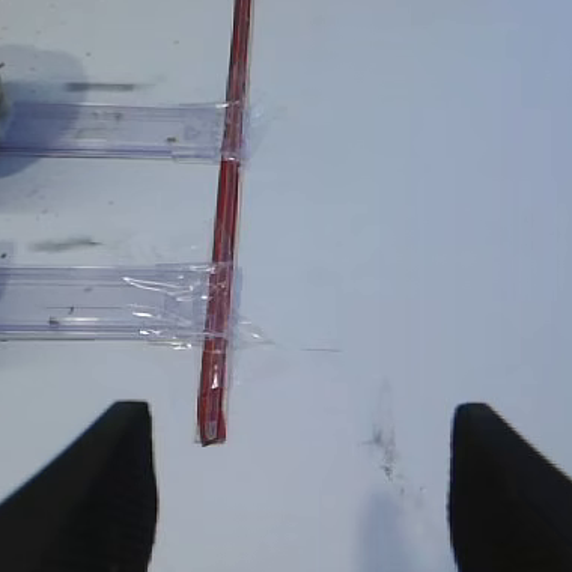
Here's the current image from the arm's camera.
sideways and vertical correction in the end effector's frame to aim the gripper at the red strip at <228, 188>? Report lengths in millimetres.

Shift 35 millimetres left and 25 millimetres down.

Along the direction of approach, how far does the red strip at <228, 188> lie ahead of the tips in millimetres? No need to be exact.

240 millimetres ahead.

